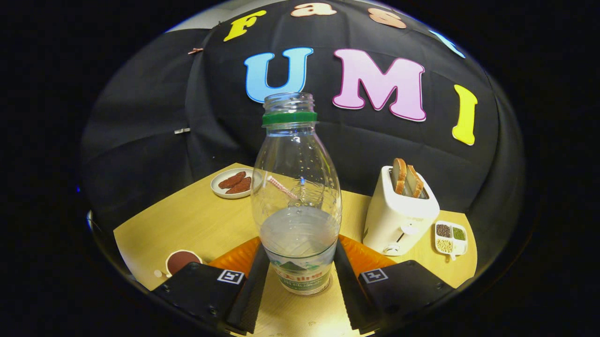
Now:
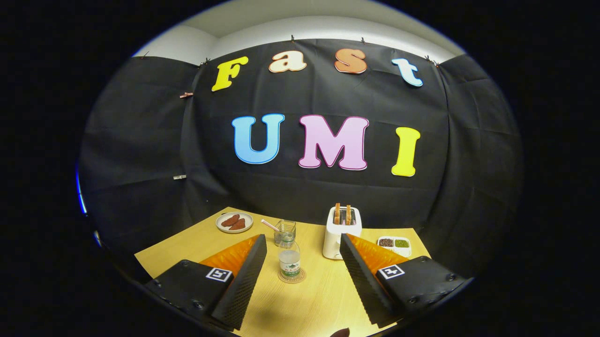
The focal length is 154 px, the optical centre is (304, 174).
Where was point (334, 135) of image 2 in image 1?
[383, 72]
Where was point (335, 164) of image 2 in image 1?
[385, 108]
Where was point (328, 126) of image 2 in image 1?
[373, 62]
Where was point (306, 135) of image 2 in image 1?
[344, 70]
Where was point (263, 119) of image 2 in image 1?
[285, 53]
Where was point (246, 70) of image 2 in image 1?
[263, 20]
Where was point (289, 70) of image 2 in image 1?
[316, 14]
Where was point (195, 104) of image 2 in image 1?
[205, 56]
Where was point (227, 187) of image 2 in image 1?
[237, 139]
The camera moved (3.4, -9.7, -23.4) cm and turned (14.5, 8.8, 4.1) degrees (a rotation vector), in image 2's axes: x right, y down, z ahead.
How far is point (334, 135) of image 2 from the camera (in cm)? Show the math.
In image 1: (383, 72)
Lens distortion: too large to triangulate
Depth by eye ≈ 72.1 cm
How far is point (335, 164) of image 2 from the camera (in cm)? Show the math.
In image 1: (385, 108)
Lens distortion: too large to triangulate
Depth by eye ≈ 74.5 cm
